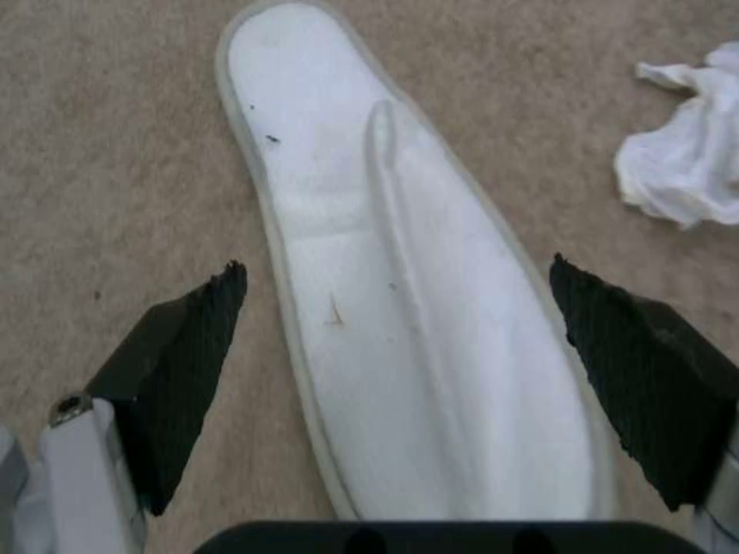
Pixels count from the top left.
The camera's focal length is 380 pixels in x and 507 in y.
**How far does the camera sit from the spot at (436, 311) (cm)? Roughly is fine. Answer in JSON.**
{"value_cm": 14}

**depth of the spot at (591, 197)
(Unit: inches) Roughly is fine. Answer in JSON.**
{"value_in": 8}

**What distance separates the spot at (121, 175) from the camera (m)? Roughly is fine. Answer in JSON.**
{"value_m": 0.21}

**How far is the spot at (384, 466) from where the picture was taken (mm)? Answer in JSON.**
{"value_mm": 131}

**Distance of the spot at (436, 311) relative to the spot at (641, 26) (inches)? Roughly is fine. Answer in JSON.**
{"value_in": 9}

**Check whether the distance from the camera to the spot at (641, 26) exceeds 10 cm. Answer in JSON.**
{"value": true}

